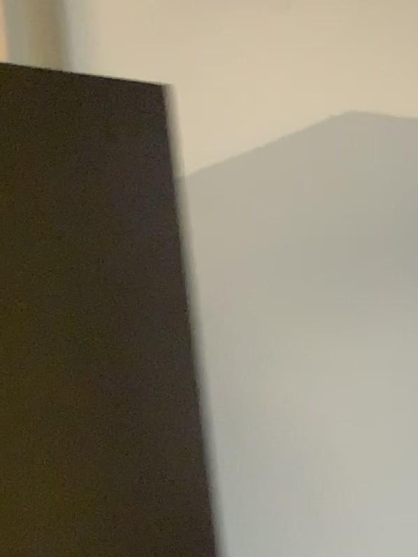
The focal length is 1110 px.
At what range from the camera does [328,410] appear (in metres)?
2.00

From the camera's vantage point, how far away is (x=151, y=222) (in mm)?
1110

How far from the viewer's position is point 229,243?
192 centimetres

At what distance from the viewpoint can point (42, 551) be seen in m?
1.00

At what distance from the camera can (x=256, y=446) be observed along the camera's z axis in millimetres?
1886

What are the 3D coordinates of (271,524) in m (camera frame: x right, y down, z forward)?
(0.11, 0.42, 1.88)

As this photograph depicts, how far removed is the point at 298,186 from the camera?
2042mm

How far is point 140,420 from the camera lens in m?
1.08

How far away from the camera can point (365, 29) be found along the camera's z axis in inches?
86.6

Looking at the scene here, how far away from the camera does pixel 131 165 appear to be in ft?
3.65
